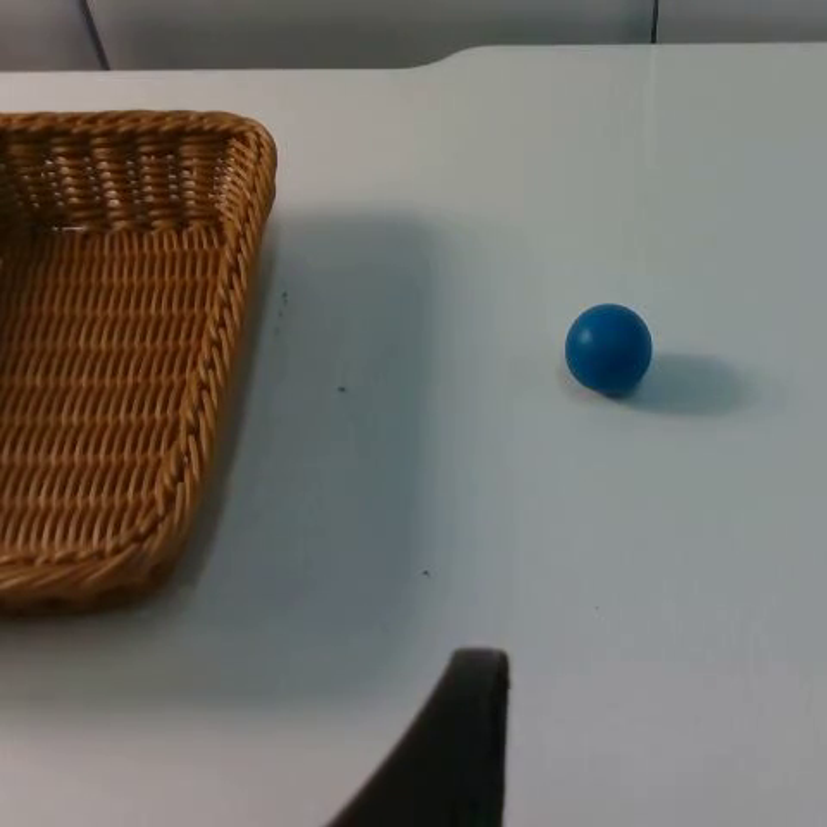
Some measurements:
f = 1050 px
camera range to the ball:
19 inches
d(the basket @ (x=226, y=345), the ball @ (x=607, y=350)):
7 inches
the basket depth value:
19 inches
